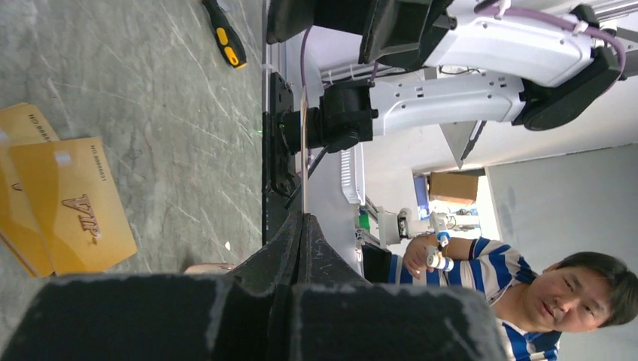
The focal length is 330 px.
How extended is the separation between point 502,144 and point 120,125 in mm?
2442

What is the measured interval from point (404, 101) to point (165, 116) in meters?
0.29

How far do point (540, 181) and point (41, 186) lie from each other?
2964 millimetres

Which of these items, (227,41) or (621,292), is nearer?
(227,41)

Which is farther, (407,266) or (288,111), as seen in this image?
(407,266)

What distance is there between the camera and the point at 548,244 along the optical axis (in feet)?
7.86

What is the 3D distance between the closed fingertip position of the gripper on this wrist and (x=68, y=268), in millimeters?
151

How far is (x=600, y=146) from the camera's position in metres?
2.34

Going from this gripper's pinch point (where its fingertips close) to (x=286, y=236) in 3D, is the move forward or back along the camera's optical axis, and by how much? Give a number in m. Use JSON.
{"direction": "back", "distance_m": 0.039}

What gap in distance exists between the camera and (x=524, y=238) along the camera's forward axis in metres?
2.45

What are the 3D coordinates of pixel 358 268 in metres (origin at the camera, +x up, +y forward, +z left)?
(-0.233, 0.878, -0.109)

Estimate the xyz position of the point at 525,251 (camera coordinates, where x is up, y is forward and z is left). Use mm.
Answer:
(-522, 2432, -1568)

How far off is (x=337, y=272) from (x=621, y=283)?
1.27 metres

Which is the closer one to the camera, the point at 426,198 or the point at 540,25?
the point at 540,25

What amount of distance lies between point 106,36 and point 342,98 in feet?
0.92

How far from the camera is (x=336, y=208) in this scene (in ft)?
2.53

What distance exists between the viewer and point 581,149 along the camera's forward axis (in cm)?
236.7

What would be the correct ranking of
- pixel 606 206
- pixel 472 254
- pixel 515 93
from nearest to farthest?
pixel 515 93, pixel 472 254, pixel 606 206

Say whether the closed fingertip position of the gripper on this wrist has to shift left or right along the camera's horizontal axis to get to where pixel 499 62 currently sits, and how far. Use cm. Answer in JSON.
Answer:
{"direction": "right", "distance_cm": 19.8}

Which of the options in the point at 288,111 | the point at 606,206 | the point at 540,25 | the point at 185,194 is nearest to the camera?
the point at 185,194

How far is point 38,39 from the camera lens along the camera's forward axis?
0.20m

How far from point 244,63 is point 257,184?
0.502 feet

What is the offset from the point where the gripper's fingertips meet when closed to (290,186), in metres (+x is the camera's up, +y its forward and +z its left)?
(0.011, 0.351, 0.037)

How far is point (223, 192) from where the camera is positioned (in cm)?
35.4

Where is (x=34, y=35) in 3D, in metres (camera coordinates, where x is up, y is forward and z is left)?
(0.090, 0.197, 0.174)

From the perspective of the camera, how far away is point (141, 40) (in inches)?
10.89

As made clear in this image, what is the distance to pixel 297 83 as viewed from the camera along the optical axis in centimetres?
63.2
